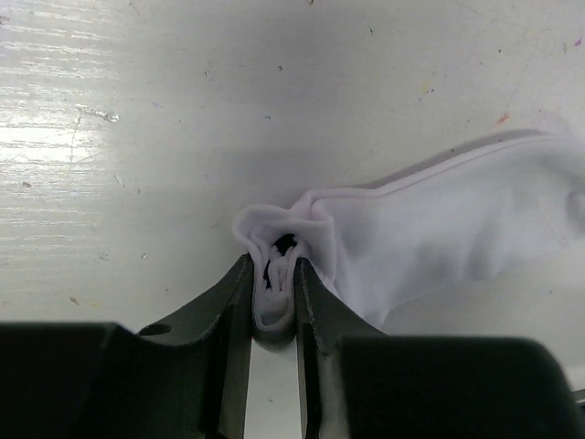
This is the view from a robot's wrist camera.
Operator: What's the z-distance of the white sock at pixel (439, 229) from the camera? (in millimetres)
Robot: 177 mm
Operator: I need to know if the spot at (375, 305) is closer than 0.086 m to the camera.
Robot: no
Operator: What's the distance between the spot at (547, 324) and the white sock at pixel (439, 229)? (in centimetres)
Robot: 16.5 cm
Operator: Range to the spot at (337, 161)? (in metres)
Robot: 0.147 m
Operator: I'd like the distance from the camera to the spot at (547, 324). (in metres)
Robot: 0.265 m
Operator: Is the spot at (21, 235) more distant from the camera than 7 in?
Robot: no
